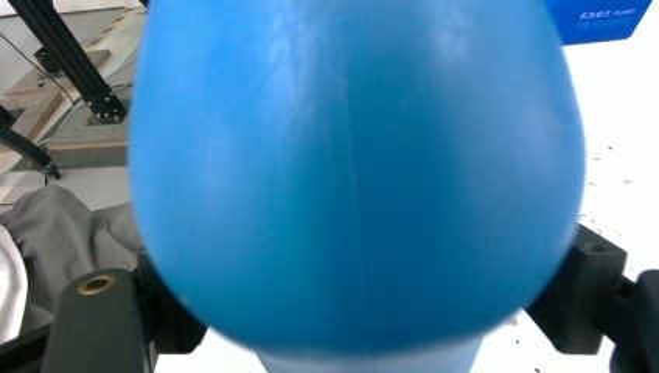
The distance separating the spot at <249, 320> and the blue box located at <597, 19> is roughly 41cm.
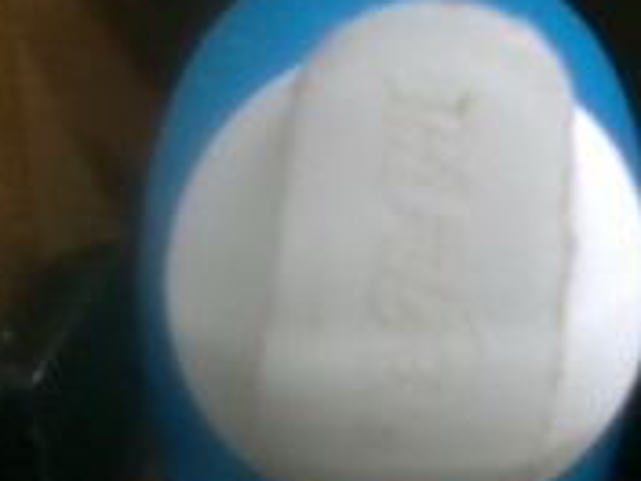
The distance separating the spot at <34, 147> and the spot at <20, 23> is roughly 3cm.
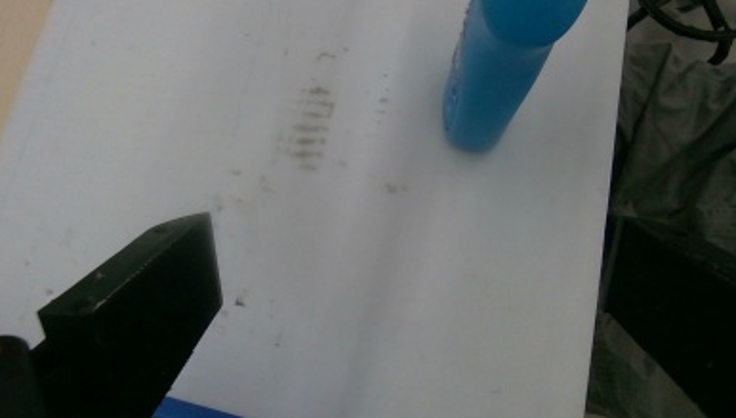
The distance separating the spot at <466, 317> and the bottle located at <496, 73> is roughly 17cm.
